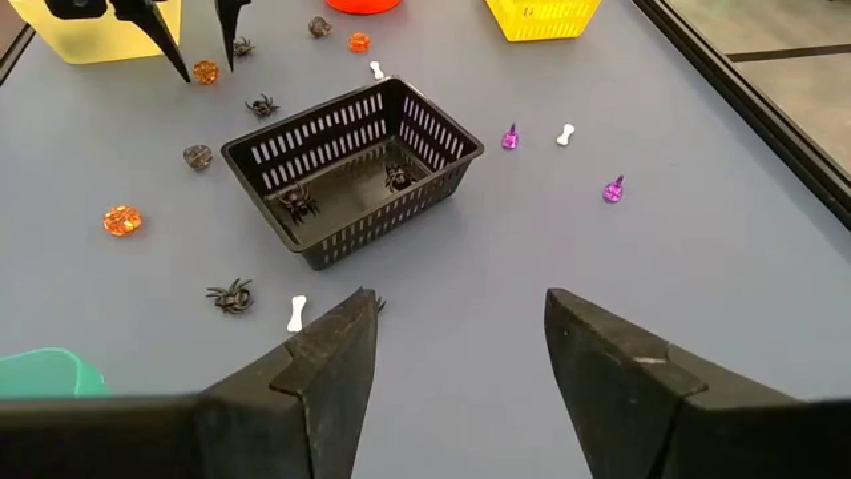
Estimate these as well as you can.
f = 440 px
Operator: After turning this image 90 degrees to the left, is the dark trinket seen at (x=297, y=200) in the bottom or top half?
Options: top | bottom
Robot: bottom
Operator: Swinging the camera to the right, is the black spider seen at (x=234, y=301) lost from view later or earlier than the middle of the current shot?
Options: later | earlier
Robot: earlier
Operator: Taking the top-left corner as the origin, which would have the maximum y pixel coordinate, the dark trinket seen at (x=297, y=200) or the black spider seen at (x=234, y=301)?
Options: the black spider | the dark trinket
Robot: the black spider
